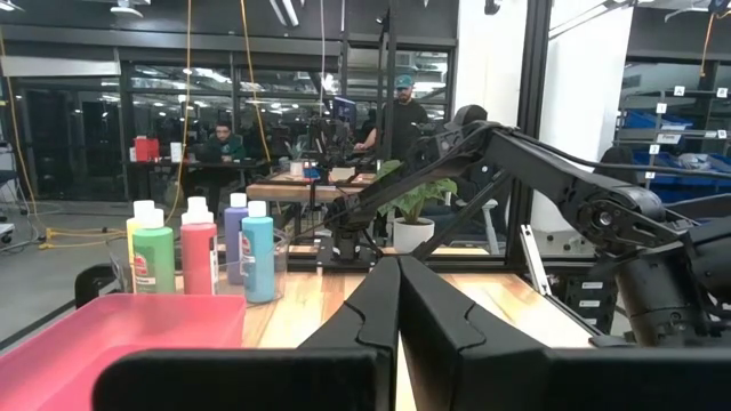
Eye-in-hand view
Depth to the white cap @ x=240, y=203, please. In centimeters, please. 66.5
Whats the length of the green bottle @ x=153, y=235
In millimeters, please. 114
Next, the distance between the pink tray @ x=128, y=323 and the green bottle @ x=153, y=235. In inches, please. 4.8
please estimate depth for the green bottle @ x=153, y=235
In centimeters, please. 49.9
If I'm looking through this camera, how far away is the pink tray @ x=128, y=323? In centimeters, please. 49.3
